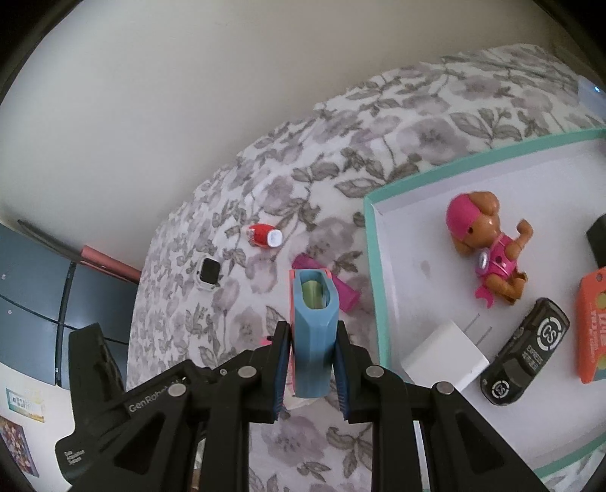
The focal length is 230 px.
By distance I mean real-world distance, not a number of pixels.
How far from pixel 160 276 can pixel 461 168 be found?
663 millimetres

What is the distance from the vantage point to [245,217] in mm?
343

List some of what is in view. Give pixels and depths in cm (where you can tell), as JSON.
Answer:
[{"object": "orange card", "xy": [593, 325]}, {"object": "white charger plug", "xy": [443, 358], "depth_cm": 11.0}, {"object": "black toy car", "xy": [526, 349]}]

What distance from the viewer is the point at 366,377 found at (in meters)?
0.073

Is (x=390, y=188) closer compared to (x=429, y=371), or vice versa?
(x=429, y=371)

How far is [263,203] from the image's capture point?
0.324 meters

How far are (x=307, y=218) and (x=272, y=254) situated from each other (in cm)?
6.1

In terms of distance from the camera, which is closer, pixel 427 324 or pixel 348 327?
pixel 427 324

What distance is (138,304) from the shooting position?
63.3 centimetres

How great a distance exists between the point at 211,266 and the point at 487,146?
38.1cm

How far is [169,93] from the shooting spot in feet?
1.082

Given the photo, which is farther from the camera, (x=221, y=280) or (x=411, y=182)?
(x=221, y=280)

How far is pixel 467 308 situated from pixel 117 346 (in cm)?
171.0

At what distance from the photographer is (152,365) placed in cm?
42.3

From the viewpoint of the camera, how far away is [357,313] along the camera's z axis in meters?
0.187

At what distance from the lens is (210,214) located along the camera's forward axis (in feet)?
1.449

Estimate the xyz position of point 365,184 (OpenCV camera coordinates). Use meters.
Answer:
(0.059, -0.085, 0.223)

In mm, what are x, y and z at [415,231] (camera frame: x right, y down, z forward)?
(88, -29, 174)
